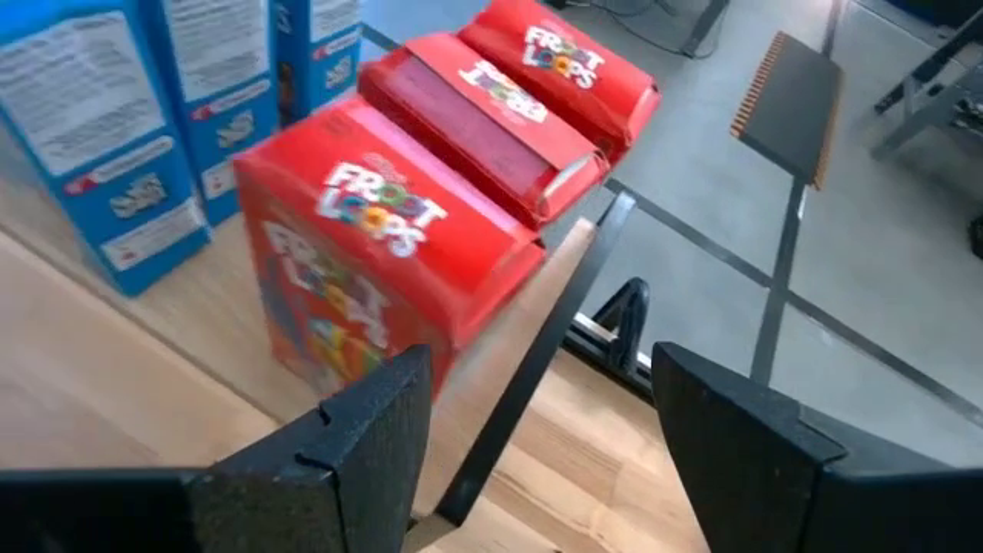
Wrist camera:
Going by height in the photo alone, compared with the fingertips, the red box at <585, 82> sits higher.
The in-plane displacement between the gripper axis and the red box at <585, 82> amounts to 1.8 cm right and 5.9 cm up.
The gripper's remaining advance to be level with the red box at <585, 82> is 8.8 cm.
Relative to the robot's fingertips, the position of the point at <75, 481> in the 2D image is lower.
